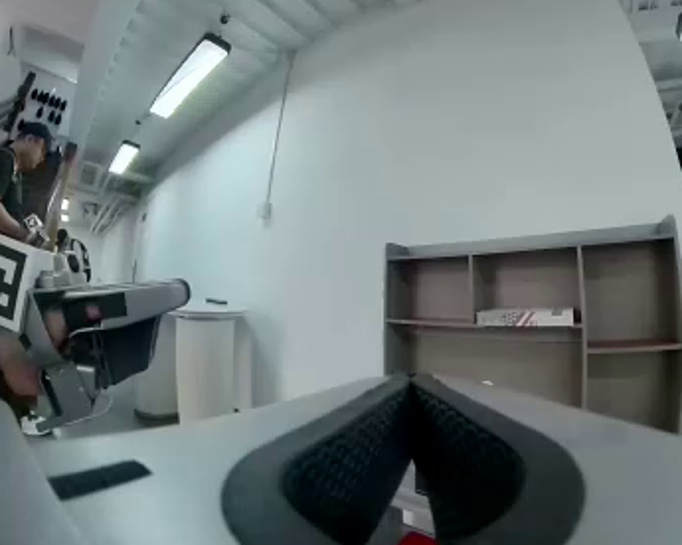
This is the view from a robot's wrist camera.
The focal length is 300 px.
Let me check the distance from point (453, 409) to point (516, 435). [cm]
2.2 centimetres
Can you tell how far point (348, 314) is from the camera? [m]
1.355 metres
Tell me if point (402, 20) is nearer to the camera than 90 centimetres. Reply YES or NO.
NO
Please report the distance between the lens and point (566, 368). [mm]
717 millimetres
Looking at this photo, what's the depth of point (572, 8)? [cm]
67.8 centimetres
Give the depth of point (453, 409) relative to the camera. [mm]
84 millimetres
